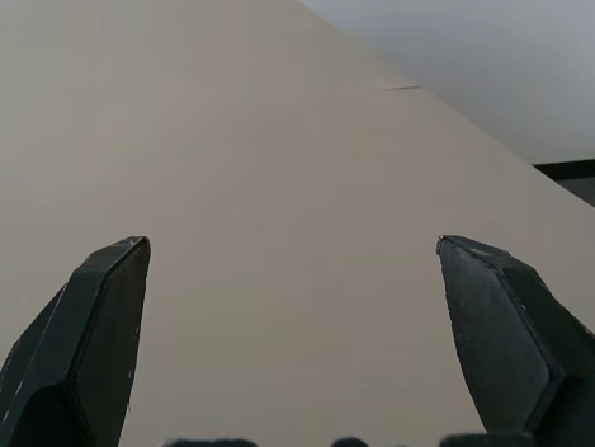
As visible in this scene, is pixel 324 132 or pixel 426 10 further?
pixel 426 10

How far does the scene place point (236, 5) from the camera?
0.81 metres

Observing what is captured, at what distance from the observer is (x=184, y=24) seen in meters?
0.71

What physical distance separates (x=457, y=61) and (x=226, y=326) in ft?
3.76

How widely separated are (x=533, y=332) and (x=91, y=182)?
11.67 inches

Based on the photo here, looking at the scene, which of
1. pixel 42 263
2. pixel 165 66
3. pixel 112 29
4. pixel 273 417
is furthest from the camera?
pixel 112 29

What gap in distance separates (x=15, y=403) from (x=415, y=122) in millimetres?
395

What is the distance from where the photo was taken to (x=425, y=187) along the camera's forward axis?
329 millimetres

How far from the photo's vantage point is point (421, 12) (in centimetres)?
108.7

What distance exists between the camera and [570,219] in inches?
11.90

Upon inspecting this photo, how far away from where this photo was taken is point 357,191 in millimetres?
321

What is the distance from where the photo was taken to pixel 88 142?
0.37 metres

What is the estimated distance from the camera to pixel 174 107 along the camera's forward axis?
17.42 inches

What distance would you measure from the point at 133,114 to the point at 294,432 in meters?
0.33

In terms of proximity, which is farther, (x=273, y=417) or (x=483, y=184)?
(x=483, y=184)

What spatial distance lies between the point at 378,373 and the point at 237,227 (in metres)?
0.12

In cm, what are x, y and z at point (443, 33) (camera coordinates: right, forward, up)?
(32.3, 114.0, 42.3)

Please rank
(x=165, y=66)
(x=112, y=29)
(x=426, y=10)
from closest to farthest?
(x=165, y=66)
(x=112, y=29)
(x=426, y=10)

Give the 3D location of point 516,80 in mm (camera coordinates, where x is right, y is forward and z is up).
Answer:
(553, 1309, 362)

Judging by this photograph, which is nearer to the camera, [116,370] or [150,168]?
[116,370]

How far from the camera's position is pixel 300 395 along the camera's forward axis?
0.19 metres

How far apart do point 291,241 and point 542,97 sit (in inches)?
52.42

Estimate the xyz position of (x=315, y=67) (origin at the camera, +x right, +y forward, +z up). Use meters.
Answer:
(0.019, 0.547, 0.169)
